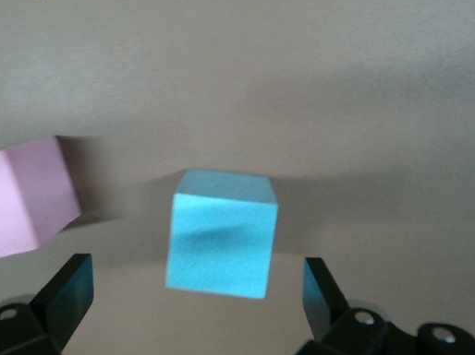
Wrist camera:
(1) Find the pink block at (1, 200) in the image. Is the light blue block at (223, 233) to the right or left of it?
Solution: right
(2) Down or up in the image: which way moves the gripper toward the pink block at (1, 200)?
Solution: up
